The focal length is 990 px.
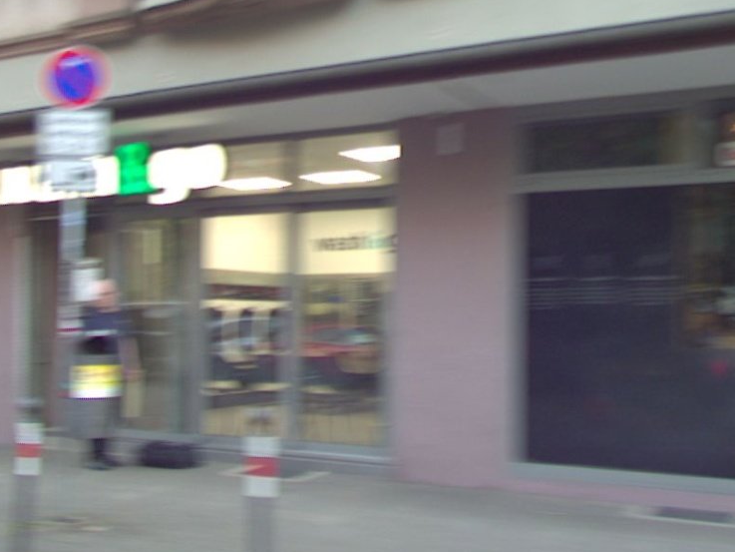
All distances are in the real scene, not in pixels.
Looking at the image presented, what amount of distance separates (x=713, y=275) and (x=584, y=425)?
143 centimetres

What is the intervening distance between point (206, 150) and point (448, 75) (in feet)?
7.72

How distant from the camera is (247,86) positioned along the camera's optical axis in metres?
7.69

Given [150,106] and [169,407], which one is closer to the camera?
[150,106]

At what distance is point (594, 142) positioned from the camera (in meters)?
11.2

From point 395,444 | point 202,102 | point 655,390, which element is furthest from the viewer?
point 395,444

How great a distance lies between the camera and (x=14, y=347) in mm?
10413

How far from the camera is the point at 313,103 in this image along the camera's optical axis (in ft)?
25.8

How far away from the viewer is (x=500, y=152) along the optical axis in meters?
7.92

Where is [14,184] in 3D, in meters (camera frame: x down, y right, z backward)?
(-0.90, -3.53, -9.85)

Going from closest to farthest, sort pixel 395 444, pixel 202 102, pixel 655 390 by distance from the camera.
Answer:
pixel 655 390 < pixel 202 102 < pixel 395 444

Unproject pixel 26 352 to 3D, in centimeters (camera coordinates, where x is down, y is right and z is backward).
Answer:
(79, -361, -1038)

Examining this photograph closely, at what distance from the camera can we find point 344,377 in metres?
9.00

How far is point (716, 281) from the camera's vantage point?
23.5ft

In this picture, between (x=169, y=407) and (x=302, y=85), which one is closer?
(x=302, y=85)

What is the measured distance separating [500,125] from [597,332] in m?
1.77

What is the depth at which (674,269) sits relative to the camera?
7.25 meters

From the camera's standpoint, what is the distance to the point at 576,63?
6.83m

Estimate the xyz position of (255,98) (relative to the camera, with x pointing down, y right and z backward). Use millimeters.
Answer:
(-1355, -880, -7814)

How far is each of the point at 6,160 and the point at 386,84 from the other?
499cm

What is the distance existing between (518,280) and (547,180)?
0.79 metres

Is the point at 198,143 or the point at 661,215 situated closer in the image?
the point at 661,215

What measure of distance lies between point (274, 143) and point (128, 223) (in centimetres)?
171
